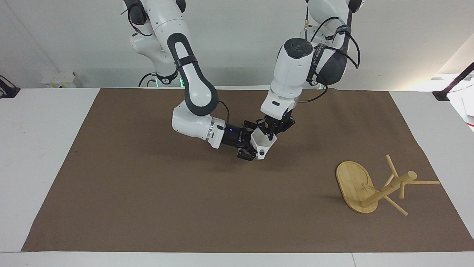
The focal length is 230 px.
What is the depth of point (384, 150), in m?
1.033
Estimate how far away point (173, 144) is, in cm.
103.6
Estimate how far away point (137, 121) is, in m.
1.103
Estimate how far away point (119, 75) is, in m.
1.912
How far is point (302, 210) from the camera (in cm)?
86.8
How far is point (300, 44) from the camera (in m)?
0.543
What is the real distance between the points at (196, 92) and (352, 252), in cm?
74.9
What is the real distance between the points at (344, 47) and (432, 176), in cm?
76.8
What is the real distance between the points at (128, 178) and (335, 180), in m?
0.849
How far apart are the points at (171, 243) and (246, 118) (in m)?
0.635
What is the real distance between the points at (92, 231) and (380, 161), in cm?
117.6
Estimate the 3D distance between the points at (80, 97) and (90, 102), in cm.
7.1
